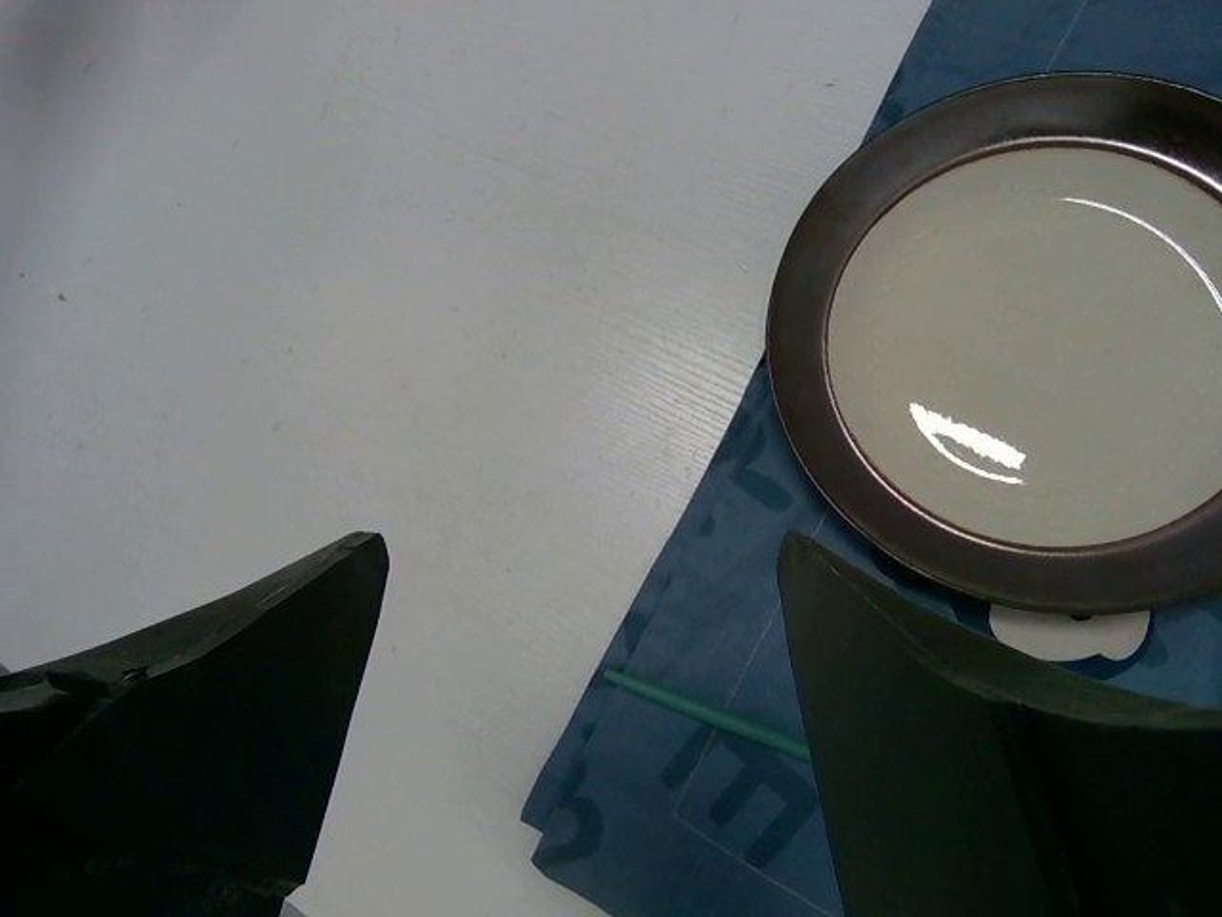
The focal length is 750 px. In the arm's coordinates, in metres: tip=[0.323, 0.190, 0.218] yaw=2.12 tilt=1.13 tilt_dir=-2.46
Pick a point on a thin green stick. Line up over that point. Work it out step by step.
Thin green stick: at (697, 711)
Where the gripper would land: (713, 603)
Gap right in the picture: about -0.008 m
Gap up in the picture: about -0.048 m
Picture right, in the arm's axes = (cos(yaw), sin(yaw)) = (cos(2.12), sin(2.12)) = (-0.522, 0.853)
Picture up, in the arm's axes = (-sin(yaw), cos(yaw)) = (-0.853, -0.522)
Move = gap right * picture right + gap up * picture up = -0.008 * (-0.522, 0.853) + (-0.048) * (-0.853, -0.522) = (0.045, 0.018) m
New position = tip + move = (0.323, 0.190) + (0.045, 0.018) = (0.368, 0.208) m
Distance to move = sqrt(0.045^2 + 0.018^2) = 0.048 m
Lined up before moving (within 0.02 m)? 0.048 >= 0.02, so no
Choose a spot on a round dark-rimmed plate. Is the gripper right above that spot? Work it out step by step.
Round dark-rimmed plate: at (995, 314)
Where the gripper would land: (713, 603)
Gap right in the picture: about 0.127 m
Gap up in the picture: about 0.121 m
Picture right, in the arm's axes = (cos(yaw), sin(yaw)) = (cos(2.12), sin(2.12)) = (-0.522, 0.853)
Picture up, in the arm's axes = (-sin(yaw), cos(yaw)) = (-0.853, -0.522)
Move = gap right * picture right + gap up * picture up = 0.127 * (-0.522, 0.853) + 0.121 * (-0.853, -0.522) = (-0.170, 0.045) m
New position = tip + move = (0.323, 0.190) + (-0.170, 0.045) = (0.153, 0.235) m
Distance to move = sqrt((-0.170)^2 + 0.045^2) = 0.176 m
Lined up (within 0.02 m)? 0.176 >= 0.02, so no
